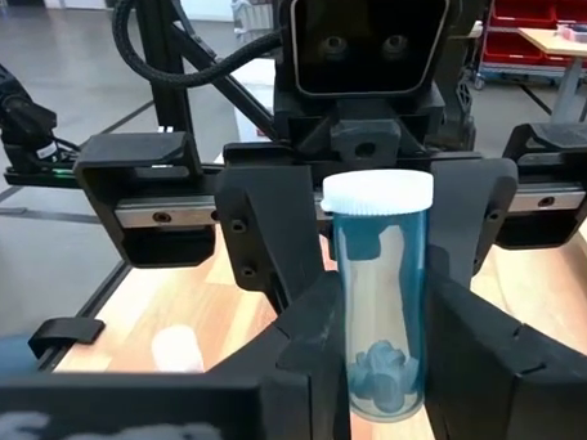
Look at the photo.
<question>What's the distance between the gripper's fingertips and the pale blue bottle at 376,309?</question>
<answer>About 0.011 m from the pale blue bottle at 376,309.</answer>
